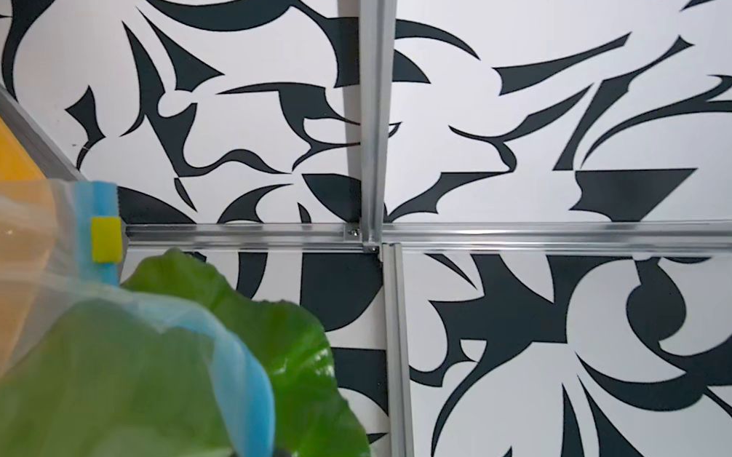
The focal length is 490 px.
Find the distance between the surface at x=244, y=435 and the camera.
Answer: 6.5 cm
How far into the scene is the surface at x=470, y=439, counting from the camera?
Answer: 71.3 cm
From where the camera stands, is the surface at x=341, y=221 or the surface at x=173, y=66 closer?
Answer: The surface at x=173, y=66
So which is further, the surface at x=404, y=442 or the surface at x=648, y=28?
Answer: The surface at x=404, y=442
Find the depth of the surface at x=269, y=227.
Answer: 80.5 cm
